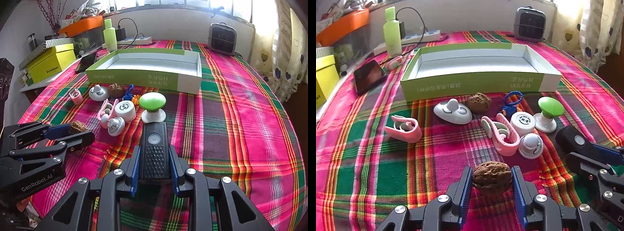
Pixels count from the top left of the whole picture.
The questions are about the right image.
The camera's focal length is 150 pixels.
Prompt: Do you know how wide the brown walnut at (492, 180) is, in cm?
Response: Somewhere near 2.9 cm.

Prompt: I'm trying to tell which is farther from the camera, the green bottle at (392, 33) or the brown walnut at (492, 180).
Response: That's the green bottle.

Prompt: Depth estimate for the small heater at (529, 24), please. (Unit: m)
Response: It's 0.398 m away.

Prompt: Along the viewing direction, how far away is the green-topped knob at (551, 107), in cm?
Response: Maybe 15.2 cm.

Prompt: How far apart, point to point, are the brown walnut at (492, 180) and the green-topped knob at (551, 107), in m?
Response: Somewhere around 0.104 m.

